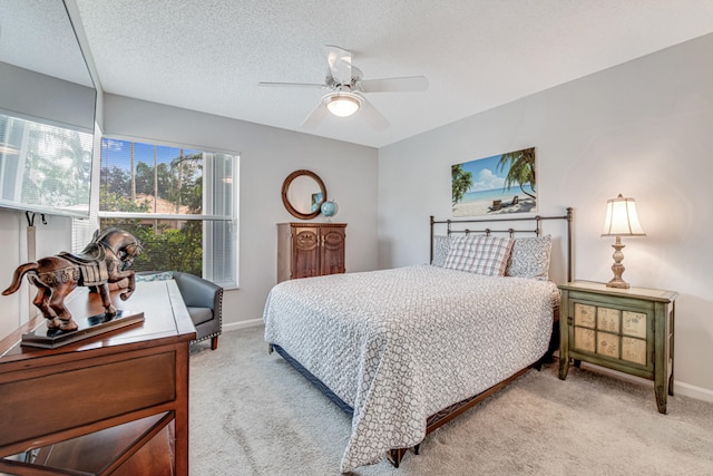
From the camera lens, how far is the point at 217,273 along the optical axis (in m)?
3.82

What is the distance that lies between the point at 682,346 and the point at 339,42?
11.5 ft

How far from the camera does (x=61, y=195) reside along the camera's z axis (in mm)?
1380

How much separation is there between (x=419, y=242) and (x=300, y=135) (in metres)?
2.32

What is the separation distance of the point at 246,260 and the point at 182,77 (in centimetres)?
212

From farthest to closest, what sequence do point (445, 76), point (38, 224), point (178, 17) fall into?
1. point (445, 76)
2. point (178, 17)
3. point (38, 224)

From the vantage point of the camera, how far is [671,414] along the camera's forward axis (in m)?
2.04

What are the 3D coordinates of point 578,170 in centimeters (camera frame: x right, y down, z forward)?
(213, -65, 288)

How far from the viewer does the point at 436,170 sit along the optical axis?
4195 mm

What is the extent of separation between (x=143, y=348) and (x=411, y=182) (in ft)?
13.5

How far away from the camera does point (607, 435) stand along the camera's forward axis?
182 centimetres

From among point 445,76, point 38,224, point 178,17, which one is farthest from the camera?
point 445,76

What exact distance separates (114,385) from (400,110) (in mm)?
3521

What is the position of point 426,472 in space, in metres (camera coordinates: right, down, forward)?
(0.36, 1.20, 1.54)

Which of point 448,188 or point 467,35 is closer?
point 467,35

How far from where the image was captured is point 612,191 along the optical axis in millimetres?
2670

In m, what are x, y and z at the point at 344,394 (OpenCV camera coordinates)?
(-0.07, 0.94, 1.81)

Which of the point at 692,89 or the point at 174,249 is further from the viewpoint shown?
the point at 174,249

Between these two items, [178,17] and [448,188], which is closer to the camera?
[178,17]

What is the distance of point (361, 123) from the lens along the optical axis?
12.9 feet

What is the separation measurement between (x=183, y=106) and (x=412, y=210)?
3.24m

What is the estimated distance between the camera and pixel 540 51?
238 cm

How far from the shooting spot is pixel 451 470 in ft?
5.07
